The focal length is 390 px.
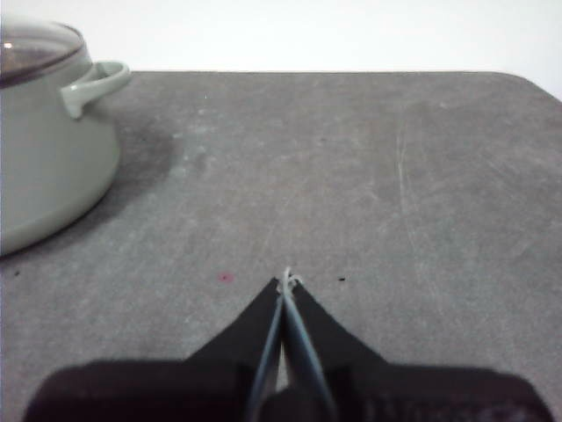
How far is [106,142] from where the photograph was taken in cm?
35.2

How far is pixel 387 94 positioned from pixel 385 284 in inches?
16.23

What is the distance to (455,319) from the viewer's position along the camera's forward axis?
0.886ft

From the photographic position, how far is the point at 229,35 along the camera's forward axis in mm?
681

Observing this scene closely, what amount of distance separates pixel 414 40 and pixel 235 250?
54.7 cm

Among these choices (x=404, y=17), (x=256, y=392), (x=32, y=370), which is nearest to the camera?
(x=256, y=392)

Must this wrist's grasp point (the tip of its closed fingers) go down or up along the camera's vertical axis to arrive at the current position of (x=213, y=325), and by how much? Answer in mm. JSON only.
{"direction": "down", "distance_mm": 51}

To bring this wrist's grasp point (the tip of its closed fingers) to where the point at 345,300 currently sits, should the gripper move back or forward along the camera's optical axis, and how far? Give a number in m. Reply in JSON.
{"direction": "forward", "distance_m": 0.149}

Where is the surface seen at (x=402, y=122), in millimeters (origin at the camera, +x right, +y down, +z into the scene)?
(154, -117, 533)

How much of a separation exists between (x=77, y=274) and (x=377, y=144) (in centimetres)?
34.7

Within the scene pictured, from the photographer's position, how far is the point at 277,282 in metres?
0.123

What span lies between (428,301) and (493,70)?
0.593 meters

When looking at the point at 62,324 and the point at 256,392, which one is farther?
the point at 62,324

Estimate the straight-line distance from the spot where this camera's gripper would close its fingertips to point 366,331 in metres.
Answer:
0.148

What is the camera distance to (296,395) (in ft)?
0.284

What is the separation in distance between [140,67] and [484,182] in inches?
23.75

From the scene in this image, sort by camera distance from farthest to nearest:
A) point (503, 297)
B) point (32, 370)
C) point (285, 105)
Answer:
point (285, 105) > point (503, 297) > point (32, 370)

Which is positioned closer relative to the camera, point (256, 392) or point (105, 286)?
point (256, 392)

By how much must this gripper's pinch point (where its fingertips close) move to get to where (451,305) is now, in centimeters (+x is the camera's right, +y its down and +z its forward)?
(11.5, 4.1, 14.6)

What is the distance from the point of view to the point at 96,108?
0.327 meters

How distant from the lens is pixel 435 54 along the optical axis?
0.696 metres

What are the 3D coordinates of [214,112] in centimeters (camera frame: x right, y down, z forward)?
(-10.4, -13.7, 56.0)

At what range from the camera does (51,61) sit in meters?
0.281

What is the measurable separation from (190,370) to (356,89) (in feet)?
2.093

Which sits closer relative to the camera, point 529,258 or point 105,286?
point 105,286

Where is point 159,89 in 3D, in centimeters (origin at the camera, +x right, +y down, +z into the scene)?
(-20.6, -19.3, 63.6)

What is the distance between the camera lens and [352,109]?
1.874ft
